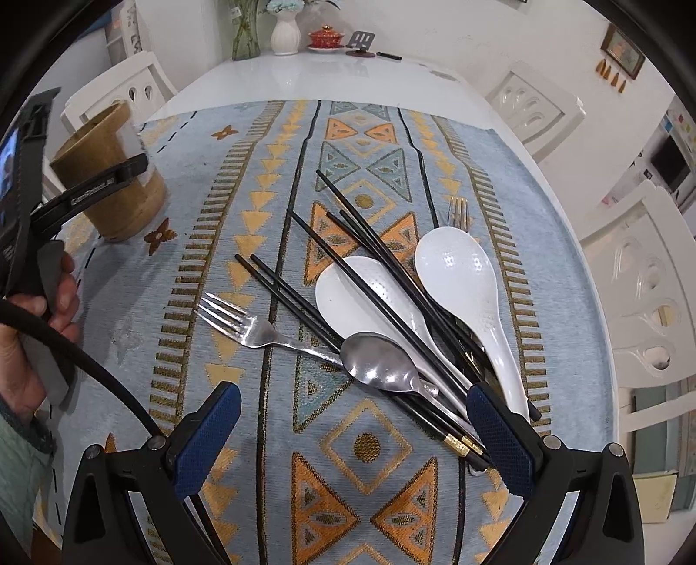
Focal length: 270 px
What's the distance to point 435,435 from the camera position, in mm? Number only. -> 155
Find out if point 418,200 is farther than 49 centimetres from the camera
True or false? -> False
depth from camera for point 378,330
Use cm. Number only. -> 17.6
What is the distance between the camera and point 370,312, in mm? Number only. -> 181
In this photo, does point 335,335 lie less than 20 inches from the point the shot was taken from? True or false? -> True
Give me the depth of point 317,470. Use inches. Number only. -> 5.6
